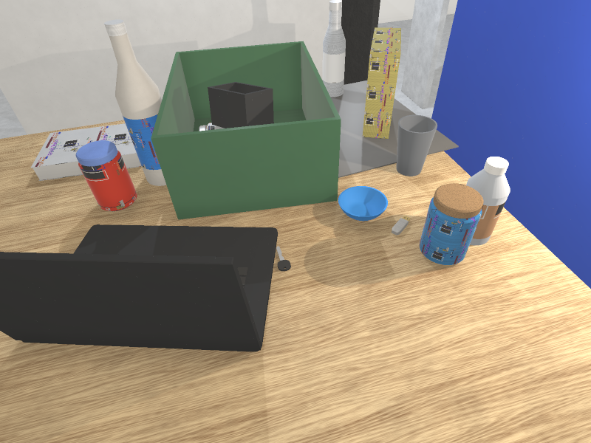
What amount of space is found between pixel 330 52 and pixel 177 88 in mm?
415

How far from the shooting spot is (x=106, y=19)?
43.98 inches

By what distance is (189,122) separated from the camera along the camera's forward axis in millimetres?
898

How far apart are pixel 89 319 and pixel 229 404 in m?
0.194

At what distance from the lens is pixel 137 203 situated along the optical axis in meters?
0.742

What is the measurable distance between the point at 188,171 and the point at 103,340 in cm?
28.6

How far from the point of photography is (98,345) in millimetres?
515

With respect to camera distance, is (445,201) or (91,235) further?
(91,235)

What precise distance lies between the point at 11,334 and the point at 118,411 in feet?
0.619

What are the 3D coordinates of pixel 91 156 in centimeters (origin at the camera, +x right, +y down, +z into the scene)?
(-35.2, -11.3, 65.2)

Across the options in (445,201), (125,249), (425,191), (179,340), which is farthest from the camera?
(425,191)

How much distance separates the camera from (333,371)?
476 millimetres

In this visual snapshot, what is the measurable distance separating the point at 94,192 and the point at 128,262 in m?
0.430

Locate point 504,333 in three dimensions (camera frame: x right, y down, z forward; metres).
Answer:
(0.280, 0.150, 0.506)

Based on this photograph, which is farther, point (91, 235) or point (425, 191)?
point (425, 191)

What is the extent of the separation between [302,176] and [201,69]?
1.435 ft

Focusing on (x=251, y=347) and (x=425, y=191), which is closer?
(x=251, y=347)

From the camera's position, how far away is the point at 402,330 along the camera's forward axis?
0.515 m

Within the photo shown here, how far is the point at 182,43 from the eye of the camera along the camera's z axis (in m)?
1.211

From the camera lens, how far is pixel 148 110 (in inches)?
26.65

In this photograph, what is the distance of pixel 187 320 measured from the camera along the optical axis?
0.429 meters

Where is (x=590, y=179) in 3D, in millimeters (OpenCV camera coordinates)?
(608, -88, 777)

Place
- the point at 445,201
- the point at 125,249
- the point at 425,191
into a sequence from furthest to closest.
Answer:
1. the point at 425,191
2. the point at 125,249
3. the point at 445,201
